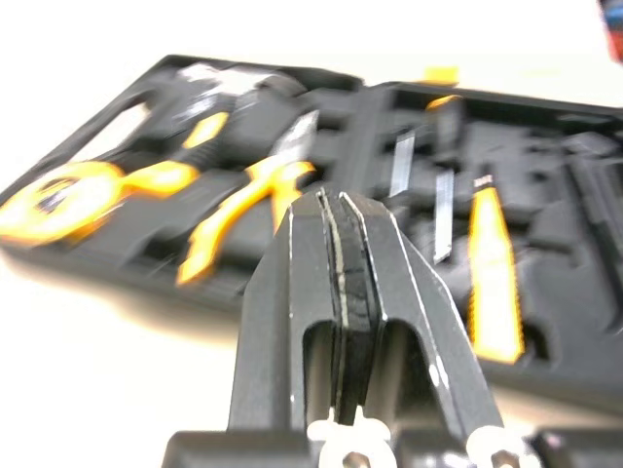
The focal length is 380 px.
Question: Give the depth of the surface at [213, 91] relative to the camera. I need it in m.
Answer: About 0.289m from the camera.

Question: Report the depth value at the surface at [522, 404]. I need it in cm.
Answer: The camera is 16.0cm from the surface at [522, 404].

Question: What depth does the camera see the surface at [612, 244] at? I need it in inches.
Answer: 7.6in or so.

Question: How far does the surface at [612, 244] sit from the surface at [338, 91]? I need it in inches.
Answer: Estimated: 7.9in.

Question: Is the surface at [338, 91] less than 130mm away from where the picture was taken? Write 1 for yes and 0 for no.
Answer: 0

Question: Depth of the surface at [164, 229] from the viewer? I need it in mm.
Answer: Roughly 207mm from the viewpoint.

